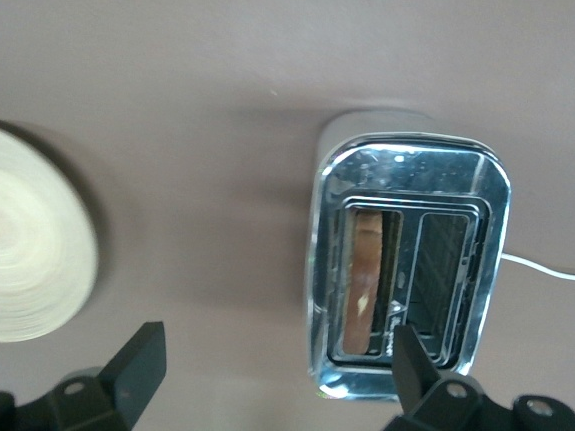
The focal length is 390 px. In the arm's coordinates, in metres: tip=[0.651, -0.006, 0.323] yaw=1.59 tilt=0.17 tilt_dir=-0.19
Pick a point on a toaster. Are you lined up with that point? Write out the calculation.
Toaster: at (406, 262)
Where the gripper would land: (306, 166)
Error right in the picture: about 0.086 m
Error up in the picture: about -0.043 m
Picture right, in the arm's axes = (cos(yaw), sin(yaw)) = (cos(1.59), sin(1.59)) = (-0.019, 1.000)
Picture up, in the arm's axes = (-sin(yaw), cos(yaw)) = (-1.000, -0.019)
Move = error right * picture right + error up * picture up = 0.086 * (-0.019, 1.000) + (-0.043) * (-1.000, -0.019) = (0.041, 0.087) m
New position = tip + move = (0.651, -0.006) + (0.041, 0.087) = (0.692, 0.081) m
Distance to move = sqrt(0.041^2 + 0.087^2) = 0.096 m
Lined up (within 0.02 m)? 0.096 >= 0.02, so no
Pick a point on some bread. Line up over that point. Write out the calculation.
Bread: at (366, 273)
Where the gripper would land: (306, 166)
Error right in the picture: about 0.051 m
Error up in the picture: about -0.042 m
Picture right, in the arm's axes = (cos(yaw), sin(yaw)) = (cos(1.59), sin(1.59)) = (-0.019, 1.000)
Picture up, in the arm's axes = (-sin(yaw), cos(yaw)) = (-1.000, -0.019)
Move = error right * picture right + error up * picture up = 0.051 * (-0.019, 1.000) + (-0.042) * (-1.000, -0.019) = (0.041, 0.052) m
New position = tip + move = (0.651, -0.006) + (0.041, 0.052) = (0.692, 0.046) m
Distance to move = sqrt(0.041^2 + 0.052^2) = 0.066 m
Lined up before moving (within 0.02 m)? 0.066 >= 0.02, so no
